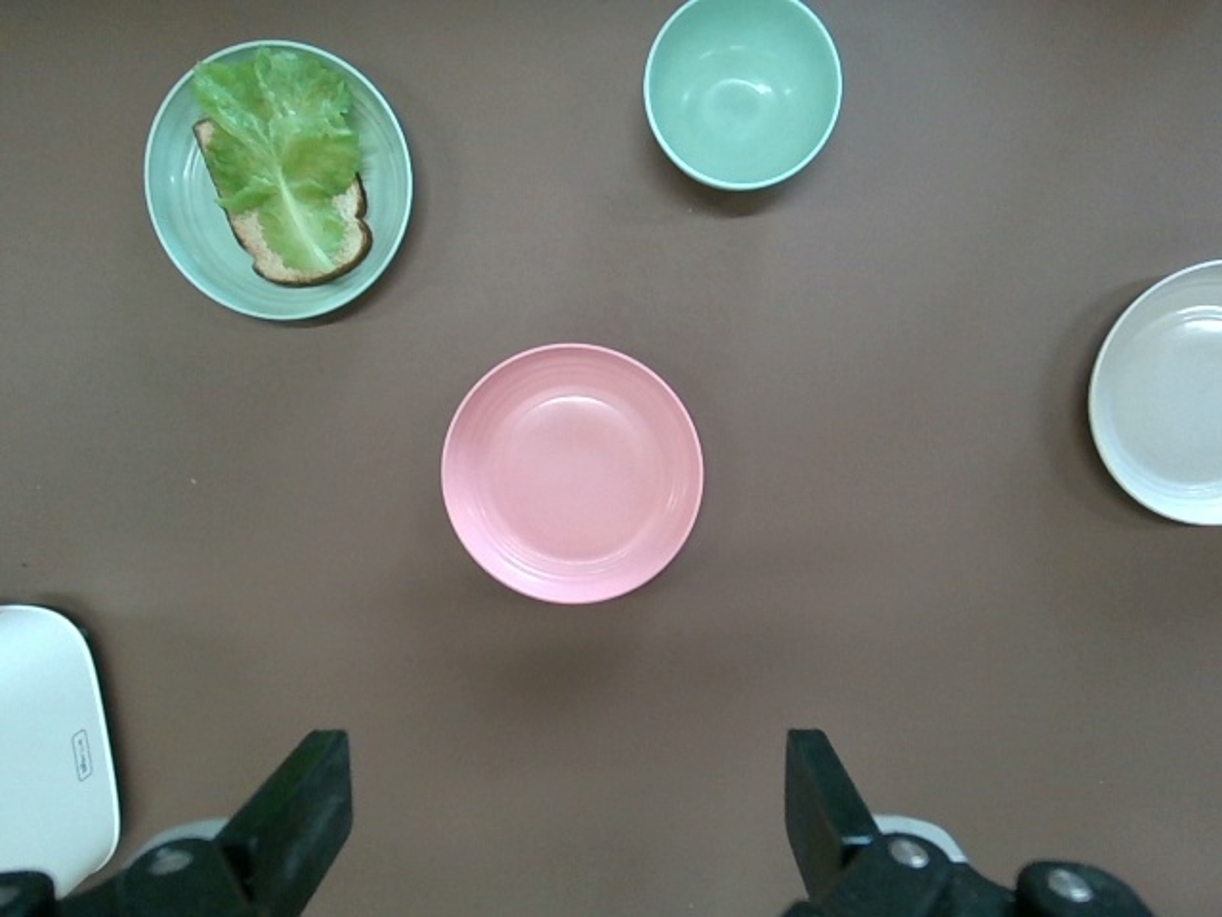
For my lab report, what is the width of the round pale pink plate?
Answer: 0.195 metres
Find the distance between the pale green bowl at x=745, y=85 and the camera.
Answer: 0.536 metres
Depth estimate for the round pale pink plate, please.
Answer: 0.578 metres
